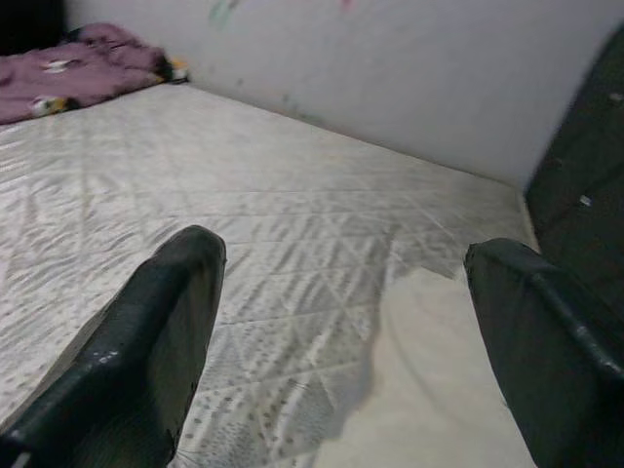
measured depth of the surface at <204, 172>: 36.5 inches
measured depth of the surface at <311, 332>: 23.0 inches
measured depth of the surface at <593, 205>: 29.0 inches
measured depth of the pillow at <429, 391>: 14.1 inches
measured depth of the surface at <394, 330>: 18.5 inches
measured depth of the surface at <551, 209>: 35.9 inches
